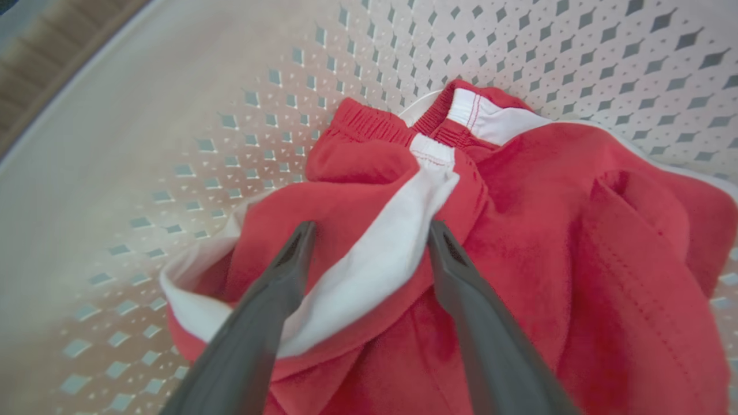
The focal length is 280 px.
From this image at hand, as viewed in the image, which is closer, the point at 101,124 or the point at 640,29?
the point at 101,124

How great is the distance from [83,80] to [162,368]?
123mm

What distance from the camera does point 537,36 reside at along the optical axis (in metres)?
0.139

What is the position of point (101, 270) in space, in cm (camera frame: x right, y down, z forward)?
(-10.5, 2.0, 10.2)

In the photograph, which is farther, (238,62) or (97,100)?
(238,62)

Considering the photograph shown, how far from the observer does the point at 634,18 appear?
108mm

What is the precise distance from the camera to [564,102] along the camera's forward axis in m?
0.156

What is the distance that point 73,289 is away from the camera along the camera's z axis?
0.095 m

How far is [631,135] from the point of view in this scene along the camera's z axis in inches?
5.55

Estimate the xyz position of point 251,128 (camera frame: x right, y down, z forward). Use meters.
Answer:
(-0.056, -0.042, 0.127)

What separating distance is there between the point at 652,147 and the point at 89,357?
272 millimetres

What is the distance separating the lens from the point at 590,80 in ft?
0.455

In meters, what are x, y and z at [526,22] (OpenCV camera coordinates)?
(0.079, -0.100, 0.136)

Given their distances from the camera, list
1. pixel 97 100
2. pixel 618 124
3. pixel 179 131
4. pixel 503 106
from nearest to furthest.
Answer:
1. pixel 97 100
2. pixel 179 131
3. pixel 618 124
4. pixel 503 106

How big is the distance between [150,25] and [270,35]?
0.042 metres

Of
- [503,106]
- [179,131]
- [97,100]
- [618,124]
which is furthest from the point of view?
[503,106]

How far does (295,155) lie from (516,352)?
146 mm

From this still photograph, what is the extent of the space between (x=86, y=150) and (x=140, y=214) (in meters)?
0.033

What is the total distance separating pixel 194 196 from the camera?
0.408 ft

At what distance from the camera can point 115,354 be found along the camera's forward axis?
4.27 inches

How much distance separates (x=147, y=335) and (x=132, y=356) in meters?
0.010

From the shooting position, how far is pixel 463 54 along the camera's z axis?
0.549 feet
